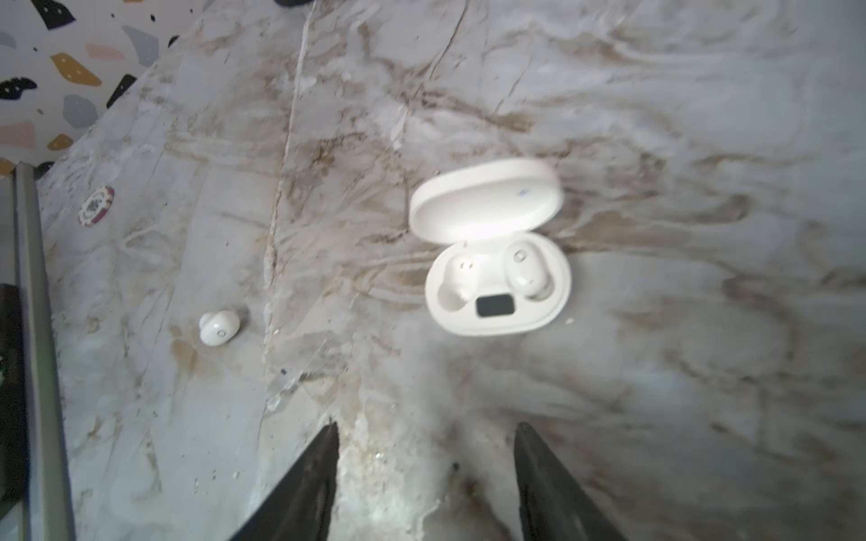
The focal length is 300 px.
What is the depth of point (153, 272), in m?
0.230
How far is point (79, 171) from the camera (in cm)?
32.9
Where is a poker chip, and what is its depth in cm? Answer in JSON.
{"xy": [97, 204], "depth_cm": 28.7}
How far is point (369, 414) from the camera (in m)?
0.143
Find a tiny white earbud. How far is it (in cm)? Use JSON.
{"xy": [218, 323], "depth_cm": 17.5}
